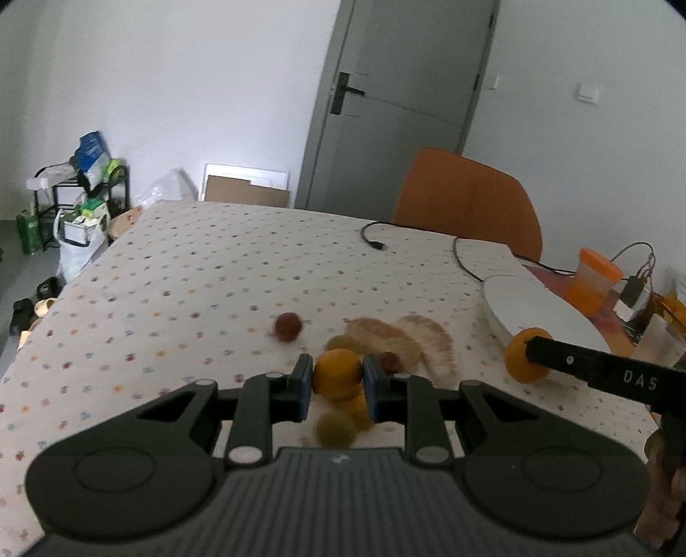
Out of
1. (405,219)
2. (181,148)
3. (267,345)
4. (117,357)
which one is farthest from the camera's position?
(181,148)

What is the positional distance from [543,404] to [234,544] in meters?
0.310

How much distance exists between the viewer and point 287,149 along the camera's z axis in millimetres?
1514

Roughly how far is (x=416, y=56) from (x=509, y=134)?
62.6 centimetres

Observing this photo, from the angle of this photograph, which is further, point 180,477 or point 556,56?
point 556,56

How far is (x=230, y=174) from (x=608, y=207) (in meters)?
1.659

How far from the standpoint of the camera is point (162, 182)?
1.295m

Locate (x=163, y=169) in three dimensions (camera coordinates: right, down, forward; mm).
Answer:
(-949, -629, 1427)

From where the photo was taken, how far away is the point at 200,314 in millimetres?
259

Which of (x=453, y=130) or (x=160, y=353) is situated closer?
(x=160, y=353)

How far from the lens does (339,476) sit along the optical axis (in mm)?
53

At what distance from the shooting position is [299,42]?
1.214 metres

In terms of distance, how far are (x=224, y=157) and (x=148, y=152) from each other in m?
0.441

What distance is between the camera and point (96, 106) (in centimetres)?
112.7

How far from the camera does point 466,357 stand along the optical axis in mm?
288

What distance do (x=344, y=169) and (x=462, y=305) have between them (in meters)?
1.390

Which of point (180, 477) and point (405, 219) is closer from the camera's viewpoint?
point (180, 477)

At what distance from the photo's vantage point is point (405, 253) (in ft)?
1.535

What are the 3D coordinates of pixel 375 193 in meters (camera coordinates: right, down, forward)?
(0.180, -0.510, 1.694)

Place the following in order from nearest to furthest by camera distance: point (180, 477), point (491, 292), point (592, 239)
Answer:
1. point (180, 477)
2. point (491, 292)
3. point (592, 239)

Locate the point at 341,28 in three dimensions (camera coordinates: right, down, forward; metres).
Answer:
(-0.002, -1.265, 1.188)

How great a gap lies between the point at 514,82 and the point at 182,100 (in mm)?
1652

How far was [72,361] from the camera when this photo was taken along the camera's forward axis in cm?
17.1
